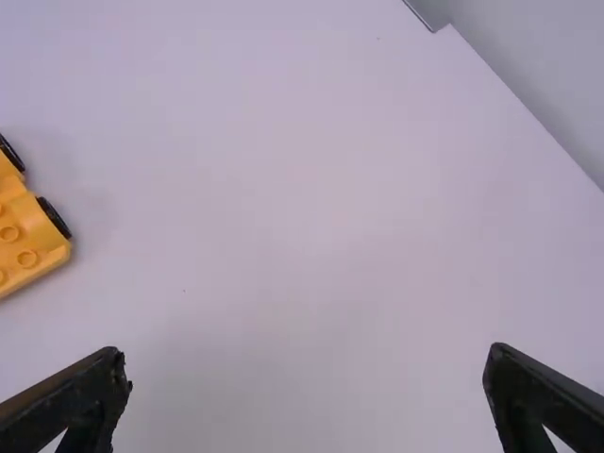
Give the horizontal offset in the image from the fingertips to the paler yellow block located at (34, 233).
Answer:
The sideways correction needed to align the end effector with the paler yellow block located at (34, 233) is 5.4 inches left.
What forward distance along the tool axis separates the fingertips from the paler yellow block located at (34, 233)?
Answer:
The paler yellow block located at (34, 233) lies ahead of the gripper tips, along the gripper axis, by 3.7 inches.
